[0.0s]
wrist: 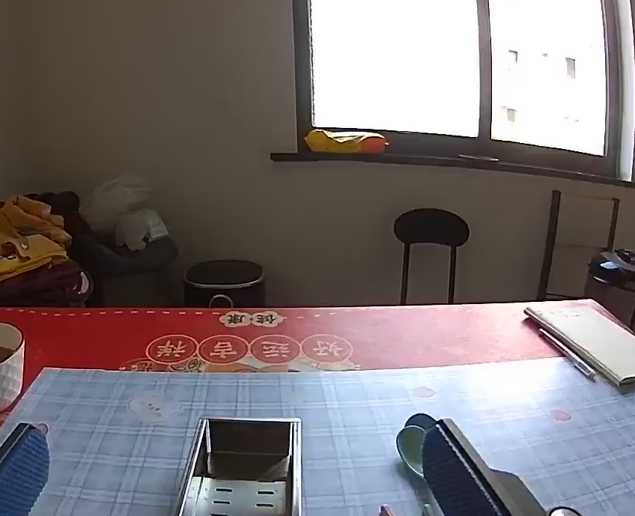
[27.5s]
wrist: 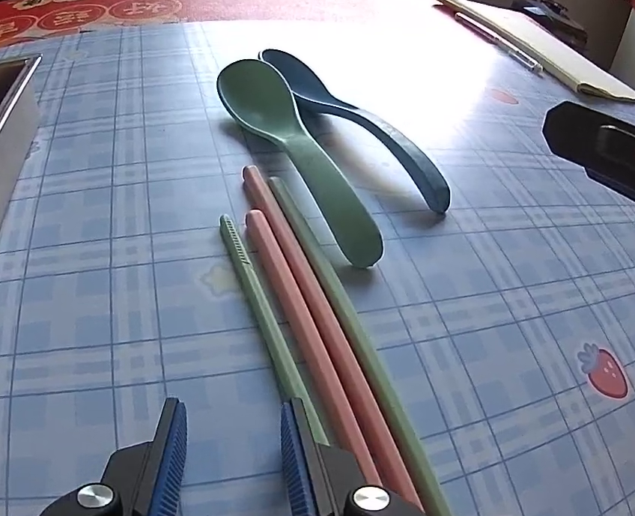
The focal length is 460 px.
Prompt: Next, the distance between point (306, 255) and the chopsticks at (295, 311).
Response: around 3 cm

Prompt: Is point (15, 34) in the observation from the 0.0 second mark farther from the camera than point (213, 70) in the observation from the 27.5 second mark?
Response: yes

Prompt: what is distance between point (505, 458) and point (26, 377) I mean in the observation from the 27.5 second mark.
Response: around 16 cm

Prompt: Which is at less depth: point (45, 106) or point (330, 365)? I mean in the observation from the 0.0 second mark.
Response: point (330, 365)

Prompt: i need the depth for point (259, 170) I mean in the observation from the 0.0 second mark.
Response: around 138 cm

